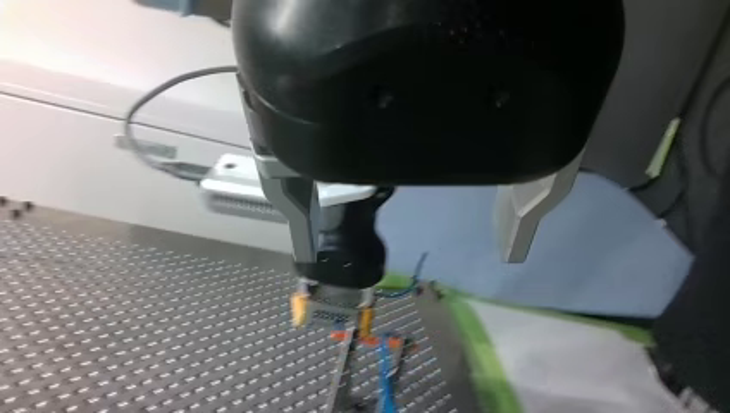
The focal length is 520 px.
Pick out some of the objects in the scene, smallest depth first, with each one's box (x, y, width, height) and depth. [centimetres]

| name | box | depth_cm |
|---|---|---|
| orange plastic part | [360, 306, 14, 31] | 42.3 |
| orange plastic part | [291, 293, 17, 34] | 42.5 |
| green tape | [444, 293, 79, 120] | 54.1 |
| green tape | [375, 274, 36, 15] | 70.5 |
| green tape | [646, 117, 36, 62] | 111.9 |

